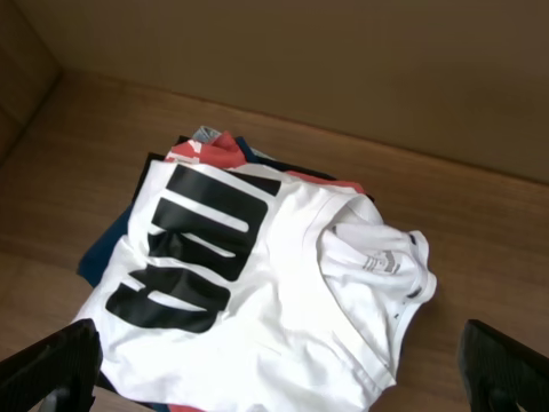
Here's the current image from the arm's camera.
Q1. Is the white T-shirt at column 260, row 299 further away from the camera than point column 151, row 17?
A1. no

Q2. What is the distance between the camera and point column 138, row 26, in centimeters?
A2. 44.1cm

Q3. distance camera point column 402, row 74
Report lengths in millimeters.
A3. 381mm

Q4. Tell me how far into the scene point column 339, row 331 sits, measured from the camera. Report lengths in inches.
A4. 10.5in

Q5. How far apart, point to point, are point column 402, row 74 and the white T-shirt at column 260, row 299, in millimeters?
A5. 272mm

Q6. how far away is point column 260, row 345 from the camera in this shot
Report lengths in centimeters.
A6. 26.0cm

